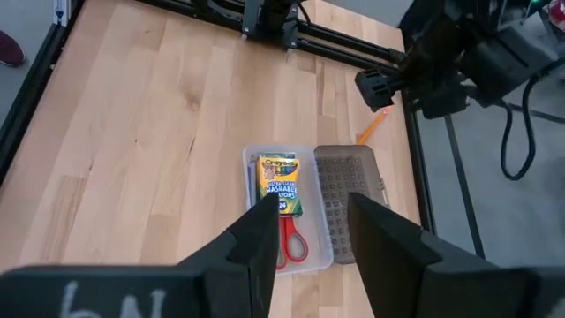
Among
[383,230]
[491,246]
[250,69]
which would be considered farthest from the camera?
[491,246]

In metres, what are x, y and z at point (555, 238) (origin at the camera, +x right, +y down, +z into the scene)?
(2.042, 0.588, 2.080)

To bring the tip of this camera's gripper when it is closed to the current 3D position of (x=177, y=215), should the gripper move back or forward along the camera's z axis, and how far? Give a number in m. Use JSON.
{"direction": "forward", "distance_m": 0.336}

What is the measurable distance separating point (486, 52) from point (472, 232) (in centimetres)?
192.3

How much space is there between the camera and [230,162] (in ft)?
1.67

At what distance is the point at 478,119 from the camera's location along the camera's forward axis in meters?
2.31

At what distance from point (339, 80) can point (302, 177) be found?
282mm

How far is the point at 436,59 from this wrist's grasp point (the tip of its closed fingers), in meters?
0.36

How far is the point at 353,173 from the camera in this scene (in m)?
0.59

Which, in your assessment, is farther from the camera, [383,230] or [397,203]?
[397,203]

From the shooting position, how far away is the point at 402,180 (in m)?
0.64

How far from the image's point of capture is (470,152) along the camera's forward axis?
212.7 centimetres

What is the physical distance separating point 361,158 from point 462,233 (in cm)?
160.8

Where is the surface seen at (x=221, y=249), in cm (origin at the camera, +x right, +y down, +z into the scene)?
(-1.3, 2.0, 6.3)

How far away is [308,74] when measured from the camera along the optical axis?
658 millimetres

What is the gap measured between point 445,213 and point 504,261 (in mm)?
516

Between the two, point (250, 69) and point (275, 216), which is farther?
point (250, 69)

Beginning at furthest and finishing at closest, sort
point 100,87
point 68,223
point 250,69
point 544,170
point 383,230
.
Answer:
1. point 544,170
2. point 250,69
3. point 100,87
4. point 68,223
5. point 383,230

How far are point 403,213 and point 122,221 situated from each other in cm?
53.2

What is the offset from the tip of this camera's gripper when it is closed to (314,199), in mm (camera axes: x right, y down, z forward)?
(55, 57, 432)

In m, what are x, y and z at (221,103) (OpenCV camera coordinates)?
(-0.113, -0.107, 0.546)

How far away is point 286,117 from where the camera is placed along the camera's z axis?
589mm

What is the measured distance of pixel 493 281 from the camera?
4.3cm

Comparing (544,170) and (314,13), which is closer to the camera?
(314,13)

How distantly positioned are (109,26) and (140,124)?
0.694ft

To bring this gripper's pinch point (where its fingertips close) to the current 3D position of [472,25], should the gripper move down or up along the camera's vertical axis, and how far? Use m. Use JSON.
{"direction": "up", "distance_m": 0.171}

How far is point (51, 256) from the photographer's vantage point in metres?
0.37
